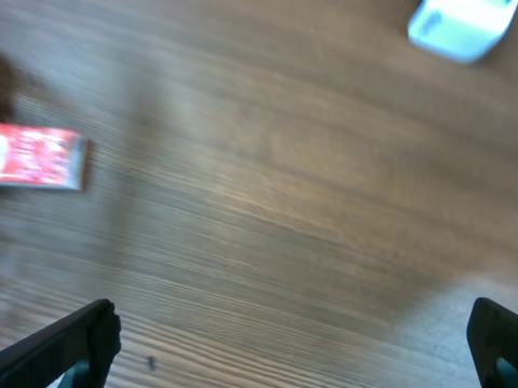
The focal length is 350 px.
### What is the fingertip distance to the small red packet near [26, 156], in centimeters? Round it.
30 centimeters

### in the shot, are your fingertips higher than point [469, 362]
yes

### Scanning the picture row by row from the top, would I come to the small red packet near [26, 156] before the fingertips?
yes

